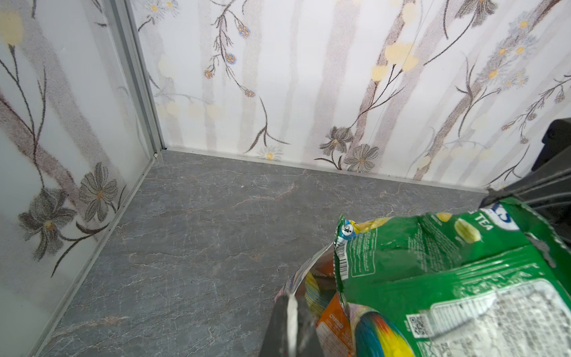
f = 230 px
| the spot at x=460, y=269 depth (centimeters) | 12 |
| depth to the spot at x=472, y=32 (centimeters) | 48 |
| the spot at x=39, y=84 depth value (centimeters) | 33 |
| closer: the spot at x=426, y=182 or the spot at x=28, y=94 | spot at x=28, y=94 |
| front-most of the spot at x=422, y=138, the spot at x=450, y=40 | spot at x=450, y=40 |
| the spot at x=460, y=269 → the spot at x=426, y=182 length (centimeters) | 73 |
